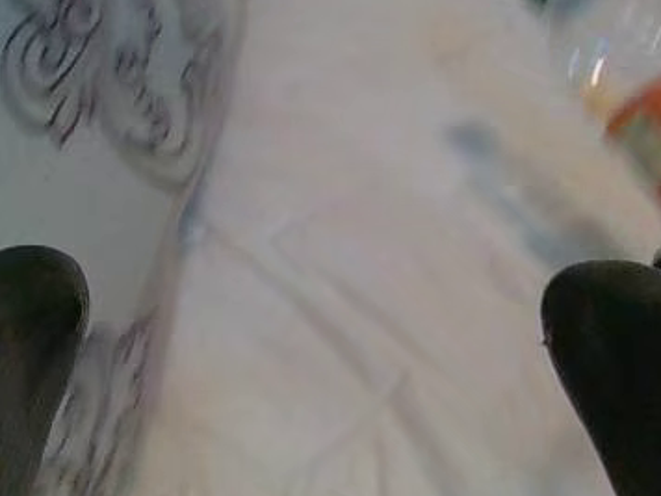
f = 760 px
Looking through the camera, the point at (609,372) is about 3.6 in away.
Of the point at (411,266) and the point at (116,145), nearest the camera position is the point at (116,145).
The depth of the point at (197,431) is 11.9 in.
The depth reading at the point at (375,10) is 20.5 in.
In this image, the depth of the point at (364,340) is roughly 13.6 in.
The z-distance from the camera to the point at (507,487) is 12.3 in.
